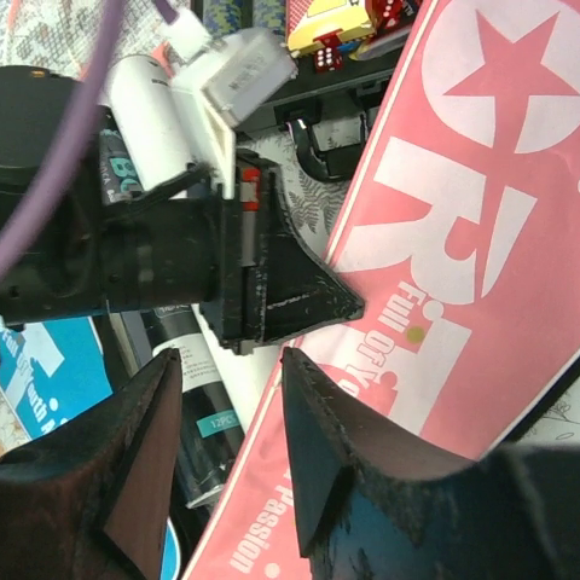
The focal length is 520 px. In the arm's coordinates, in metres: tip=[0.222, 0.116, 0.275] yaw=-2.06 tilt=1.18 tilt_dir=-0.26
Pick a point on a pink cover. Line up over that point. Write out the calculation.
Pink cover: at (550, 166)
Going straight down, the gripper lands at: (396, 396)
Offset right in the image ≈ 0.101 m
Offset up in the image ≈ 0.127 m
Image right, in the arm's axes = (cos(yaw), sin(yaw)) = (cos(-2.06), sin(-2.06)) = (-0.470, -0.883)
Image up, in the arm's axes = (-sin(yaw), cos(yaw)) = (0.883, -0.470)
Move = offset right × image right + offset up × image up = 0.101 × (-0.470, -0.883) + 0.127 × (0.883, -0.470) = (0.065, -0.149) m
Target = tip + move = (0.222, 0.116) + (0.065, -0.149) = (0.287, -0.033) m
Length of the move = √(0.065² + (-0.149)²) = 0.163 m
Lined up already (within 0.02 m)? 0.163 ≥ 0.02, so no
